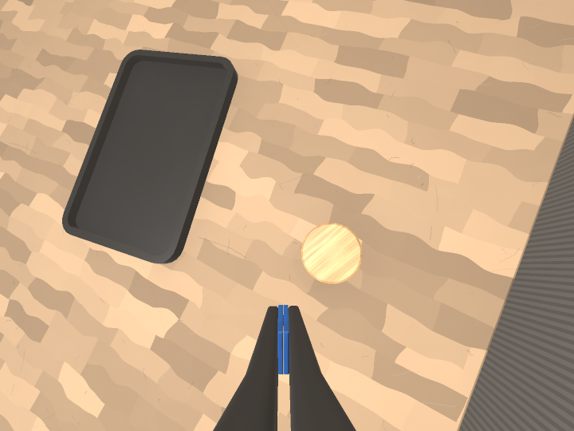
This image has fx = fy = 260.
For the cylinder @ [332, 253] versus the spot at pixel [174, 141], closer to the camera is the cylinder @ [332, 253].
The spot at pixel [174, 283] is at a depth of 257 millimetres.
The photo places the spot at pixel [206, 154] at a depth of 261 millimetres.
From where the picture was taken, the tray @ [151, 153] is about 287 millimetres away.
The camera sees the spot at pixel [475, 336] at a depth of 195 millimetres.
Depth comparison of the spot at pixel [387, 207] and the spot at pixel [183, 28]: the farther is the spot at pixel [183, 28].
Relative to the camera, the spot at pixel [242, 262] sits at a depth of 245 millimetres.
